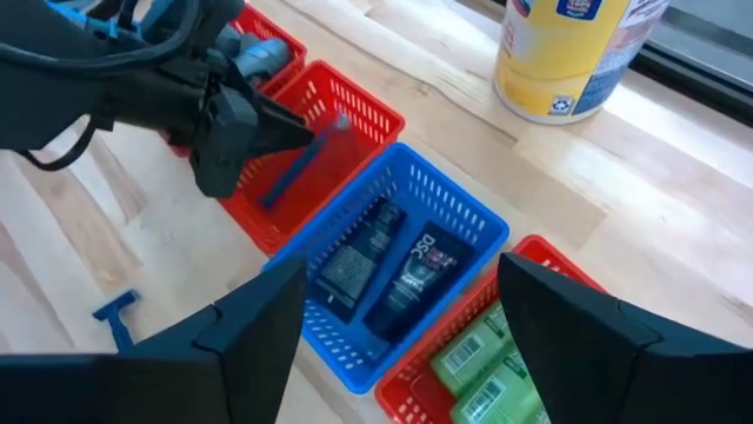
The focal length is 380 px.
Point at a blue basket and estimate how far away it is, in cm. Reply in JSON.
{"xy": [472, 212], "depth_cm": 28.3}
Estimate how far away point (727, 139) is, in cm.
32.1
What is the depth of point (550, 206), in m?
0.324
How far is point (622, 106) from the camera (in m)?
0.348
